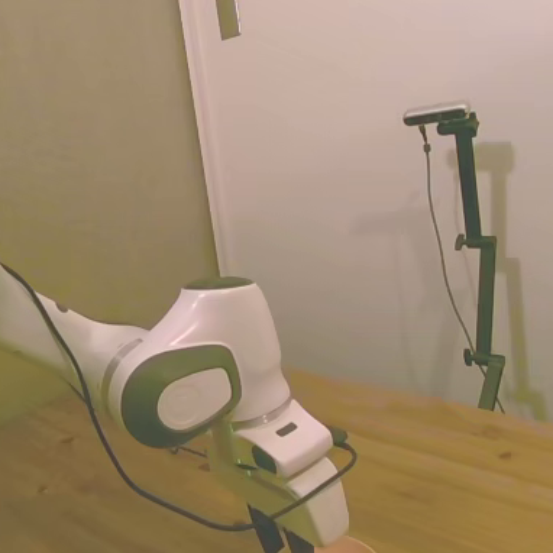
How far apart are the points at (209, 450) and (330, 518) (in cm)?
18.7
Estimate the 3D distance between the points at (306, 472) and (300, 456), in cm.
1.9
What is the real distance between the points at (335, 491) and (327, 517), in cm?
2.3
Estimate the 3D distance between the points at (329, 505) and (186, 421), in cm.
15.6
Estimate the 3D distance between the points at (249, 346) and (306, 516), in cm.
16.3
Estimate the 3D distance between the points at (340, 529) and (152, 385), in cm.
22.3
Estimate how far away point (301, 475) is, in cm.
51.1
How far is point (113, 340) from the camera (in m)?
0.538
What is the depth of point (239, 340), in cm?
51.7
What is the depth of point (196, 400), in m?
0.481
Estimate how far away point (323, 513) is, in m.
0.509
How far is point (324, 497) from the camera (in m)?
0.512
